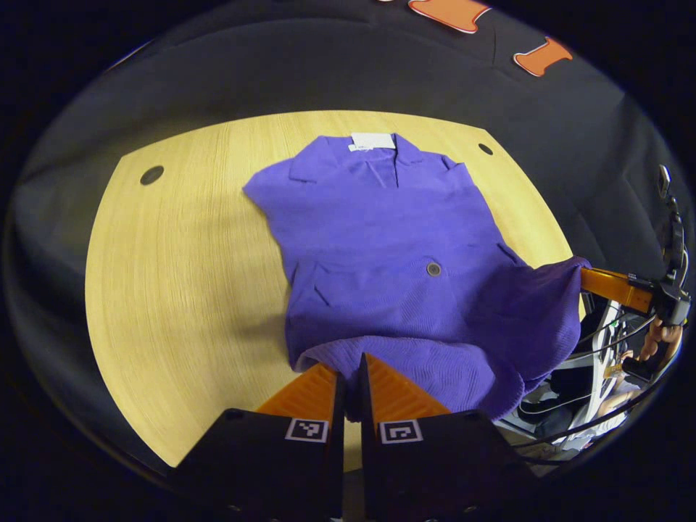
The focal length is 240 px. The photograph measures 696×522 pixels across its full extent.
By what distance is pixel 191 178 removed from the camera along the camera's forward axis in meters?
0.35

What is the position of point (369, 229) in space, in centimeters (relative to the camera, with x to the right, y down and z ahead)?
(3.3, -5.6, 35.5)

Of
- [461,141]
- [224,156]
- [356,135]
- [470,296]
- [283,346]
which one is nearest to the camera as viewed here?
[283,346]

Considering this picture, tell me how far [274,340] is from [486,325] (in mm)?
306

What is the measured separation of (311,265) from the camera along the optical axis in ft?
1.03

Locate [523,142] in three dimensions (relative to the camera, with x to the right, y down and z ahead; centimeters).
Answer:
(72.8, -57.0, 62.9)

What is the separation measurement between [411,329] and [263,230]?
268mm

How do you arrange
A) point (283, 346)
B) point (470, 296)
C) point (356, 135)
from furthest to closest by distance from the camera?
point (356, 135) > point (470, 296) > point (283, 346)

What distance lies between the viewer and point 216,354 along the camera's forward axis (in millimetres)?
246

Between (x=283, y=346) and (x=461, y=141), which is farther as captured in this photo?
(x=461, y=141)

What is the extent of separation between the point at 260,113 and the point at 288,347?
0.56 m

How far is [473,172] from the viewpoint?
0.49 metres

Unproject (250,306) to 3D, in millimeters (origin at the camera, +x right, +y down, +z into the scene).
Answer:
(-130, 68, 284)

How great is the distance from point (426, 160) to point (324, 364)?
495 mm

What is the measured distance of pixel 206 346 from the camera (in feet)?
0.82

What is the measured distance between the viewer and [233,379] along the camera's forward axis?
236 mm

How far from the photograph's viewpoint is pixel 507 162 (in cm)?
56.3

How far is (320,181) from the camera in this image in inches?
14.82

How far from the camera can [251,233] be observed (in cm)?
32.6

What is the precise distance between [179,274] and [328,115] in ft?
1.71

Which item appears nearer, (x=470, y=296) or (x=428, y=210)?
(x=470, y=296)

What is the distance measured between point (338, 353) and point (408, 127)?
62.6 cm
